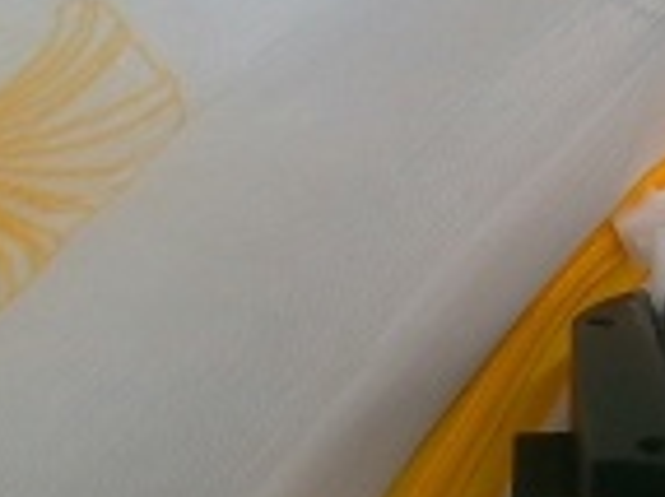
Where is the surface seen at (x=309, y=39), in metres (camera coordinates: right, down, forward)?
(-0.002, -0.027, 0.138)

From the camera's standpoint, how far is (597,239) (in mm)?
120

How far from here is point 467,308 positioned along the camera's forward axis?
4.60 inches

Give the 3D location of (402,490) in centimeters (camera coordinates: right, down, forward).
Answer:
(0.8, 2.6, 11.0)

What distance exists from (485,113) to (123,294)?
50 millimetres

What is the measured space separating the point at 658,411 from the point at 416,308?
1.52 inches

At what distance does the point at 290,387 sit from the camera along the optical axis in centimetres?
11.5

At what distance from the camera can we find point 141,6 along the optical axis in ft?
0.453

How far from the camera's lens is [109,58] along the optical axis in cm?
13.7

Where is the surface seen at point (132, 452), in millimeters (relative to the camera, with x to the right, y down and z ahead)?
(-23, 25, 128)

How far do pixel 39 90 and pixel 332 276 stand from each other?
4.2cm

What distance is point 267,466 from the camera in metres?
0.112

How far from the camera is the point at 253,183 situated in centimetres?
13.4

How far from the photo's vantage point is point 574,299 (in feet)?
0.384

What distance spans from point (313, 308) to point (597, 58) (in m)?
0.048

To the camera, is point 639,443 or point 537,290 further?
point 537,290

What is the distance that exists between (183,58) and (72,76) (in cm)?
1.3

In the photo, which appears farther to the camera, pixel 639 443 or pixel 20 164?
pixel 20 164

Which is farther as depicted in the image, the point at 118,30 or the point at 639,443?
the point at 118,30

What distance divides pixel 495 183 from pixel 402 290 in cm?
1.7

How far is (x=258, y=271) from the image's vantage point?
0.132 meters
